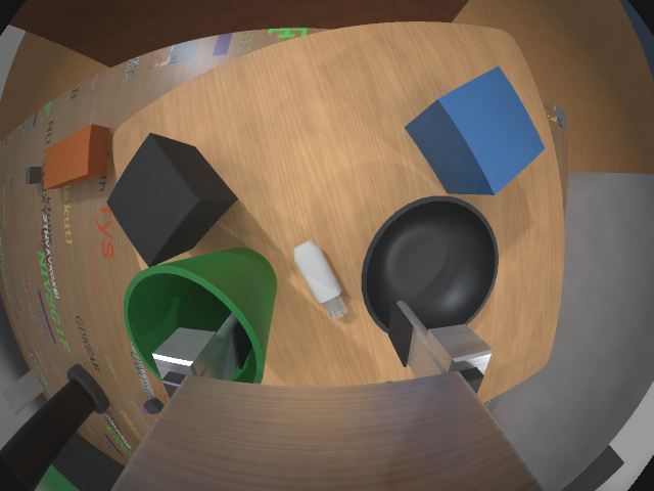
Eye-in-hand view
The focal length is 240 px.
Looking at this photo, what's the depth of the plug near (320, 278), in cm? A rough figure will do. Spell it out.
fifteen centimetres

Farther one, the cup near (199, 307) or the block near (477, 136)?
the cup

What distance is there between the plug near (320, 278) and the cube near (168, 198), in cm? A rough figure will do. Spell it out.
ten centimetres

